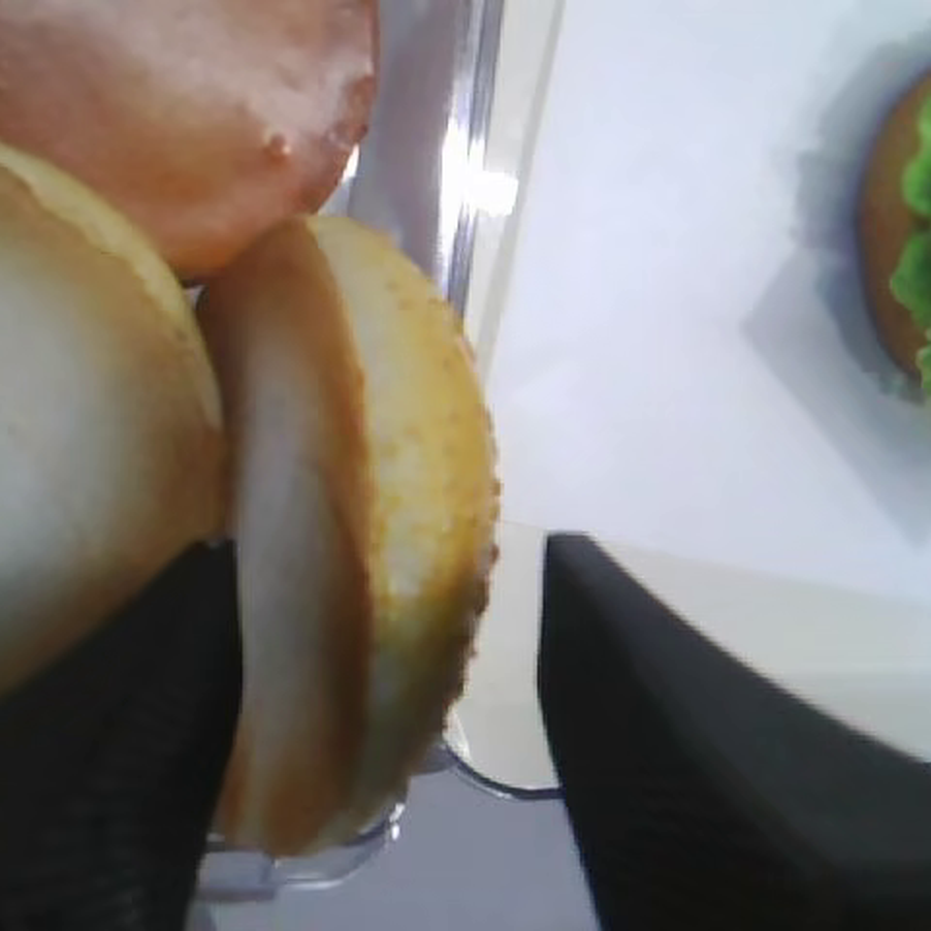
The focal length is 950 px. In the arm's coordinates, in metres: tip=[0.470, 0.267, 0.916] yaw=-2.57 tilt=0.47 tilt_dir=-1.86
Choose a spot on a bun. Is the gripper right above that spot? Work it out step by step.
Bun: pixel (355, 417)
Where the gripper would land: (390, 640)
Offset right in the image ≈ -0.006 m
Offset up in the image ≈ 0.029 m
Image right, in the arm's axes = (cos(yaw), sin(yaw)) = (cos(-2.57), sin(-2.57)) = (-0.841, -0.541)
Image up, in the arm's axes = (-sin(yaw), cos(yaw)) = (0.541, -0.841)
Move = offset right * image right + offset up * image up = -0.006 * (-0.841, -0.541) + 0.029 * (0.541, -0.841) = (0.021, -0.021) m
Goal = tip + move = (0.470, 0.267) + (0.021, -0.021) = (0.491, 0.246) m
Distance to move = sqrt(0.021^2 + (-0.021)^2) = 0.030 m
Lined up (within 0.02 m)? 0.030 >= 0.02, so no
